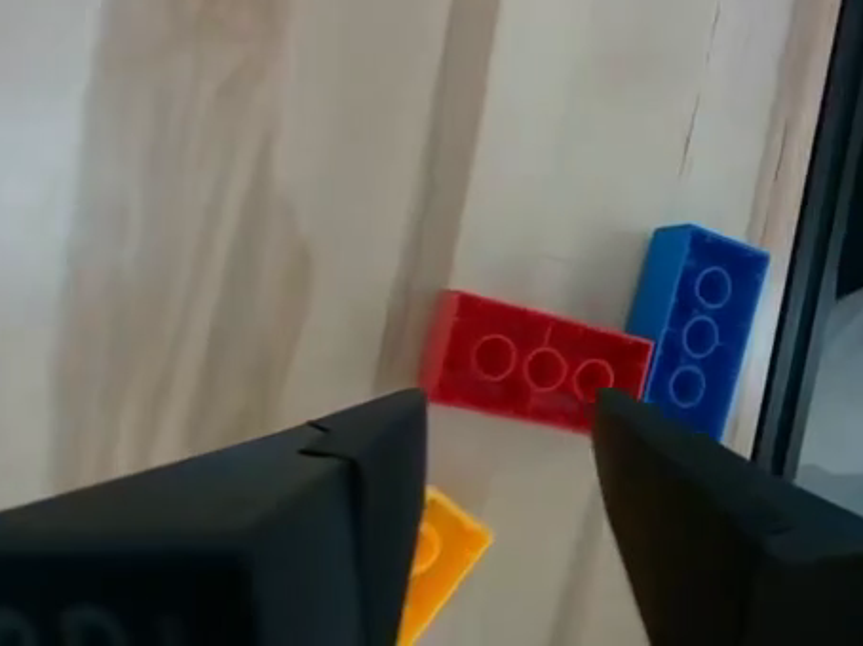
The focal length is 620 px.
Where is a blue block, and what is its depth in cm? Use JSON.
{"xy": [702, 272], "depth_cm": 19.5}
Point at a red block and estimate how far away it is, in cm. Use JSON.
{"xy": [519, 363], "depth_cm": 17.8}
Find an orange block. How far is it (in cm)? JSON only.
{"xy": [453, 538], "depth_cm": 17.7}
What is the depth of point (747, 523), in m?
0.06
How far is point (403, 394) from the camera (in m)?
0.10
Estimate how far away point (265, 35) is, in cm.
17.1
